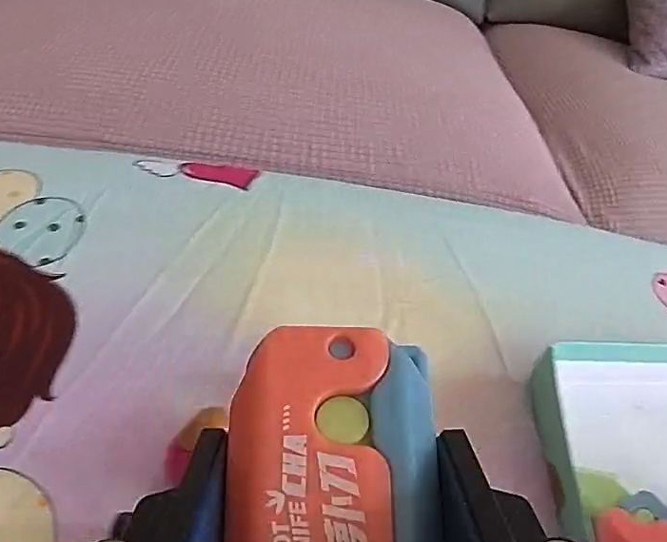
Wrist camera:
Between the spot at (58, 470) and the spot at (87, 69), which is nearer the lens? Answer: the spot at (58, 470)
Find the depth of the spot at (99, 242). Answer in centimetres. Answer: 30.7 cm
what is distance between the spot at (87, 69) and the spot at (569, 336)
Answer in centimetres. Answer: 44.1 cm
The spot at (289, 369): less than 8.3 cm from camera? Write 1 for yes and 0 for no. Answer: 0
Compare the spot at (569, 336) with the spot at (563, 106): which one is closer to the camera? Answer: the spot at (569, 336)
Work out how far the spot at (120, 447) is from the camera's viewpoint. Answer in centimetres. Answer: 22.5 cm
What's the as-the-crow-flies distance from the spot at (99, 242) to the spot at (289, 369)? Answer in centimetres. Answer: 23.1 cm
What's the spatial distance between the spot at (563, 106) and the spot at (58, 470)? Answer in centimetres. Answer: 62.4 cm
